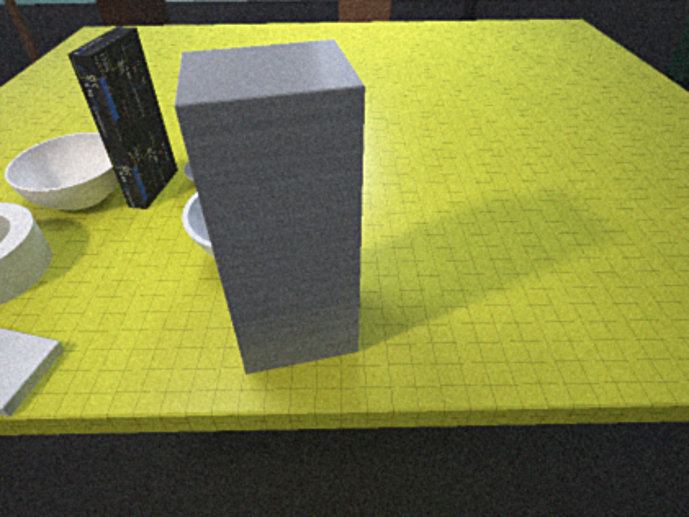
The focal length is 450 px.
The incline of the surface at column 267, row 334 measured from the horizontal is 90°.
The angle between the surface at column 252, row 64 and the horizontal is 0°.
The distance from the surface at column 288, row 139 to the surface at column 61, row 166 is 0.487 m.
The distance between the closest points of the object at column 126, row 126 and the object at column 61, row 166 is 0.008 m.
